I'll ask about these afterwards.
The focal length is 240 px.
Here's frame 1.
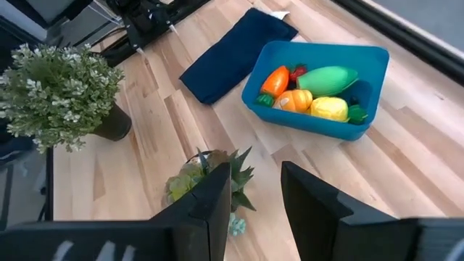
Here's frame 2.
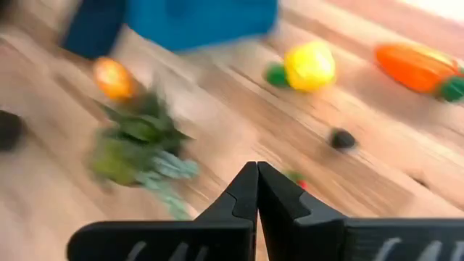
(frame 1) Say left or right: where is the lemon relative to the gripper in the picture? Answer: Right
